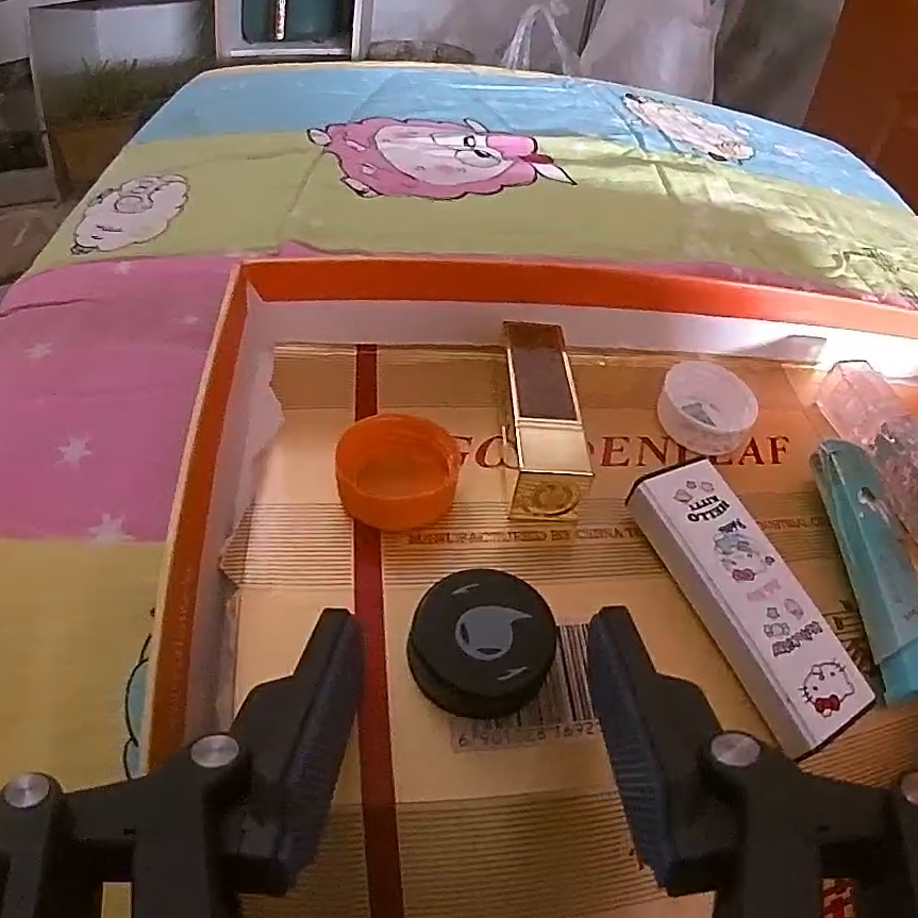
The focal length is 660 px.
### relative to the camera, is the white printed box at 796,670 farther or closer than the white cap at 707,406?
closer

### Toward which side of the frame must the white printed box at 796,670 be moved to get to the gold box at 541,416? Say left or right.
left

### Is the black cap at 483,636 over 5 cm wide? Answer yes or no.
No

### Could you check if the orange cap at 394,464 is to the left or right of the white cap at 707,406 in this image?
left

### Compared with the black cap at 483,636, is the white printed box at 796,670 on the right or the left in the picture?
right

### Is the 1 cm opening of the gripper wide enough for the orange cap at 394,464? Answer yes or no.
No

### Judging by depth from the camera, is the black cap at 483,636 closer or farther than the white cap at 707,406?
closer

